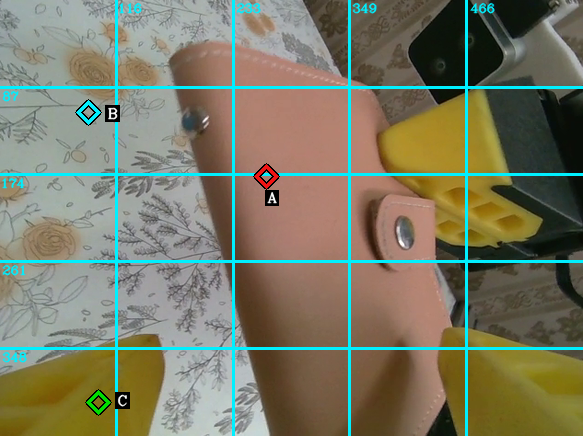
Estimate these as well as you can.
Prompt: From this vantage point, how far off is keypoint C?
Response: Roughly 6.5 centimetres.

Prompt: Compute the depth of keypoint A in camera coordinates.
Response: Roughly 7.8 centimetres.

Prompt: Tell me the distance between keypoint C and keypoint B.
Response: Roughly 25.1 centimetres.

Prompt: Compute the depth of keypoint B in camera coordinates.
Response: Roughly 26.0 centimetres.

